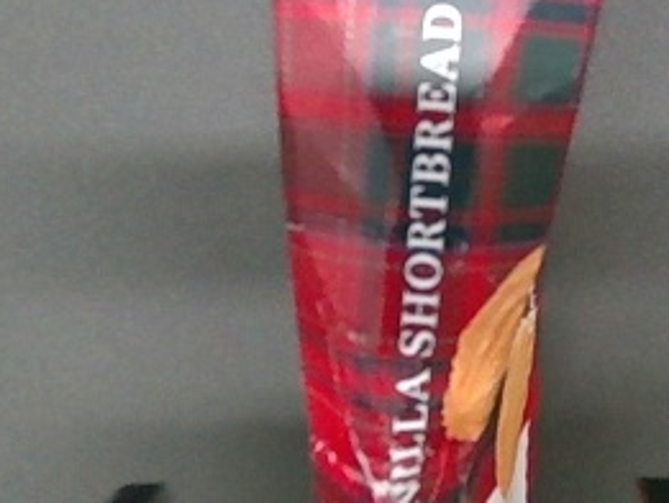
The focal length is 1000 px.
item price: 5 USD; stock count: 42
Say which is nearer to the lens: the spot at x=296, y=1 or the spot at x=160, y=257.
spot at x=296, y=1
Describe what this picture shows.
A shiny red tartan package with white lettering that includes "SHORTBREAD" lies against a plain grey background, with dark gripper tips just visible at the bottom corners.
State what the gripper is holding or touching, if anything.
The gripper doesn't appear to be holding or touching anything.
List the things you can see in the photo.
A red tartan shortbread package, a plain grey surface, and dark tips at the bottom edge are in view.
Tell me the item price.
The item price is 5 USD.
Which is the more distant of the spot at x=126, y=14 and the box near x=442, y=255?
spot at x=126, y=14
